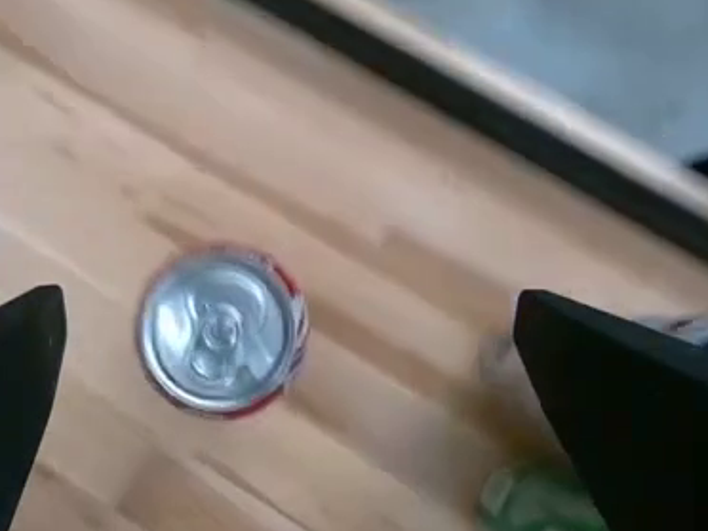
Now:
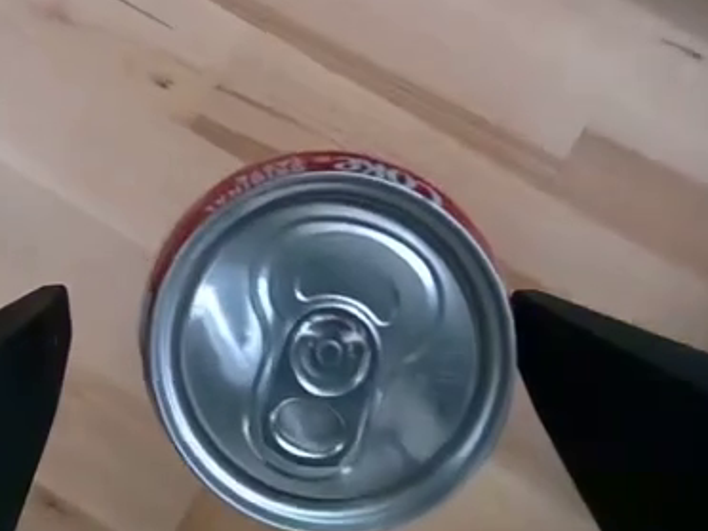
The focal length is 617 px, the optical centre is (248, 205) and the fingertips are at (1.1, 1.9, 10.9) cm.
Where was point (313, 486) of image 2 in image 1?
[211, 390]
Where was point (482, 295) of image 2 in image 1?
[286, 313]
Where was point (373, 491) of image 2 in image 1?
[238, 394]
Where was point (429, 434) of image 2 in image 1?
[262, 368]
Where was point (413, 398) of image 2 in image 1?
[255, 352]
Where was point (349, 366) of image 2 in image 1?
[227, 336]
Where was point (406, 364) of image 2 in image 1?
[253, 337]
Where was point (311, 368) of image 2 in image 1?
[211, 336]
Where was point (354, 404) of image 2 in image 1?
[230, 352]
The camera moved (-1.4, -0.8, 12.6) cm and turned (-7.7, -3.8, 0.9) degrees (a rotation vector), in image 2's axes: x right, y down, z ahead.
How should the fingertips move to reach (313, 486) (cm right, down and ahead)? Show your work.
Match in image 1: (211, 390)
Lens distortion: small
Corrected for the turn = (211, 390) rotated by (7.7, 3.8, -0.9) degrees = (255, 303)
Disparity in y = 303 - 486 = -183 px
Pixels from centre = 303 - 205 = 98 px
Depth = (focal length × move down - pixels from centre × move ahead) / disparity = (617 × (-0.8) - 98 × 12.6) / (-183) = (-493.6 - 1234.8) / (-183) = -1728.4 / (-183) = 9.4 cm
Right of the camera = (x - centre x) × depth / focal length = (313 - 248) × 9.4 / 617 = 1.0 cm
Down from the camera = (y - centre y) × depth / focal length = (486 - 205) × 9.4 / 617 = 4.3 cm
From the fingertips = (right, down, depth) - fingertips = (1.0, 4.3, 9.4) - (1.1, 1.9, 10.9) = (-0.1, 2.4, -1.5) cm
Would closing now pinch that exact spot? maybe
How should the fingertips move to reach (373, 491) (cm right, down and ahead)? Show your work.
Match in image 1: (238, 394)
Lens distortion: small
Corrected for the turn = (238, 394) rotated by (7.7, 3.8, -0.9) degrees = (281, 306)
Disparity in y = 306 - 491 = -185 px
Pixels from centre = 306 - 205 = 101 px
Depth = (focal length × move down - pixels from centre × move ahead) / disparity = (617 × (-0.8) - 101 × 12.6) / (-185) = (-493.6 - 1272.6) / (-185) = -1766.2 / (-185) = 9.5 cm
Right of the camera = (x - centre x) × depth / focal length = (373 - 248) × 9.5 / 617 = 1.9 cm
Down from the camera = (y - centre y) × depth / focal length = (491 - 205) × 9.5 / 617 = 4.4 cm
From the fingertips = (right, down, depth) - fingertips = (1.9, 4.4, 9.5) - (1.1, 1.9, 10.9) = (0.8, 2.5, -1.4) cm
Would closing now pinch that exact spot? no
